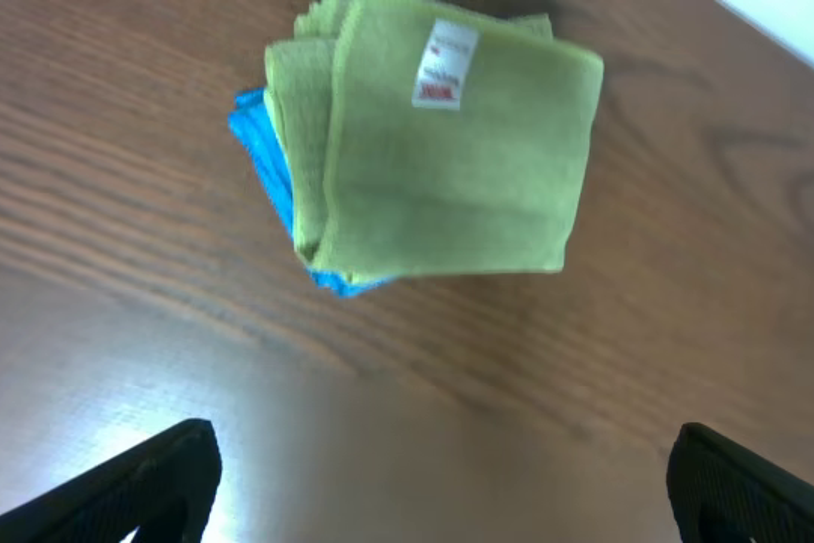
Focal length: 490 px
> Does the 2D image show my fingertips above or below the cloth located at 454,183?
Below.
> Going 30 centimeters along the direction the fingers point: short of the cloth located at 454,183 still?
No.
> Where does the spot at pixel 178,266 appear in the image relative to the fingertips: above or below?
Above.
